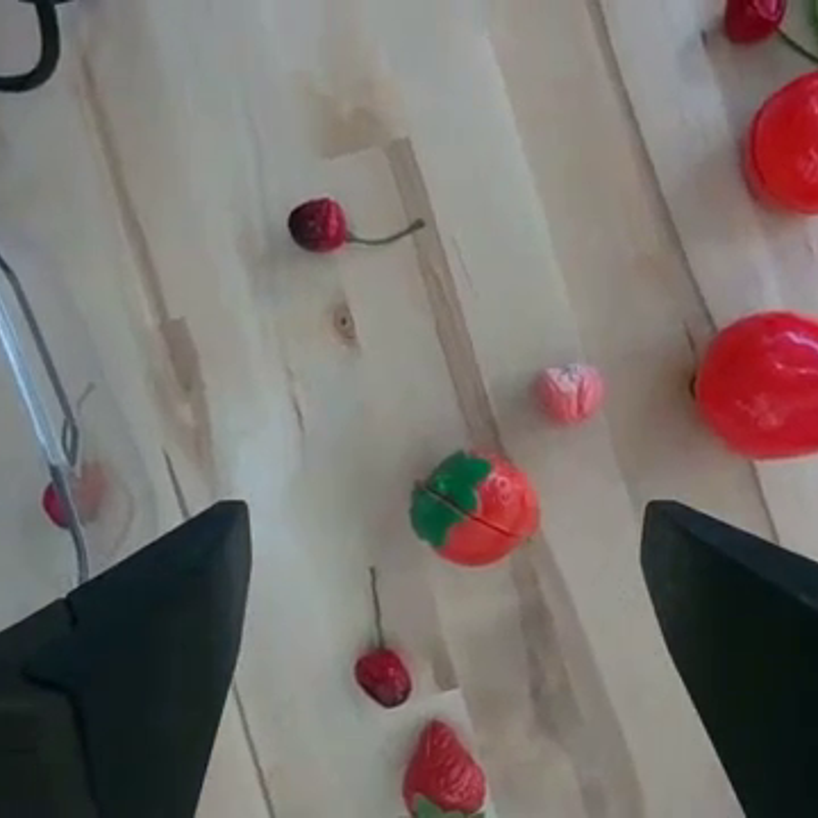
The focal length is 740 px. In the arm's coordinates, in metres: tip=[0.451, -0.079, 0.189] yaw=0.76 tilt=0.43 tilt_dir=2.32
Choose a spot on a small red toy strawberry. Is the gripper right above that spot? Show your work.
Small red toy strawberry: pixel (441, 773)
Going straight down, the gripper lands at: (420, 488)
Offset right in the picture: about 0.009 m
Offset up in the picture: about -0.107 m
Picture right, in the arm's axes = (cos(yaw), sin(yaw)) = (cos(0.76), sin(0.76)) = (0.725, 0.689)
Picture up, in the arm's axes = (-sin(yaw), cos(yaw)) = (-0.689, 0.725)
Move = offset right * picture right + offset up * picture up = 0.009 * (0.725, 0.689) + (-0.107) * (-0.689, 0.725) = (0.080, -0.071) m
New position = tip + move = (0.451, -0.079) + (0.080, -0.071) = (0.531, -0.150) m
Distance to move = sqrt(0.080^2 + (-0.071)^2) = 0.107 m
Lined up (within 0.02 m)? 0.107 >= 0.02, so no
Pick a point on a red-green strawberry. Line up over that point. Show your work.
Red-green strawberry: pixel (473, 507)
Going straight down, the gripper lands at: (420, 488)
Offset right in the picture: about 0.019 m
Offset up in the picture: about -0.007 m
Picture right, in the arm's axes = (cos(yaw), sin(yaw)) = (cos(0.76), sin(0.76)) = (0.725, 0.689)
Picture up, in the arm's axes = (-sin(yaw), cos(yaw)) = (-0.689, 0.725)
Move = offset right * picture right + offset up * picture up = 0.019 * (0.725, 0.689) + (-0.007) * (-0.689, 0.725) = (0.019, 0.008) m
New position = tip + move = (0.451, -0.079) + (0.019, 0.008) = (0.470, -0.071) m
Distance to move = sqrt(0.019^2 + 0.008^2) = 0.021 m
Lined up before the move (within 0.02 m)? 0.021 >= 0.02, so no
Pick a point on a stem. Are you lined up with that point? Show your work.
Stem: pixel (416, 226)
Going straight down, the gripper lands at: (420, 488)
Offset right in the picture: about -0.001 m
Offset up in the picture: about 0.107 m
Picture right, in the arm's axes = (cos(yaw), sin(yaw)) = (cos(0.76), sin(0.76)) = (0.725, 0.689)
Picture up, in the arm's axes = (-sin(yaw), cos(yaw)) = (-0.689, 0.725)
Move = offset right * picture right + offset up * picture up = -0.001 * (0.725, 0.689) + 0.107 * (-0.689, 0.725) = (-0.074, 0.077) m
New position = tip + move = (0.451, -0.079) + (-0.074, 0.077) = (0.377, -0.002) m
Distance to move = sqrt((-0.074)^2 + 0.077^2) = 0.107 m
Lined up (within 0.02 m)? 0.107 >= 0.02, so no
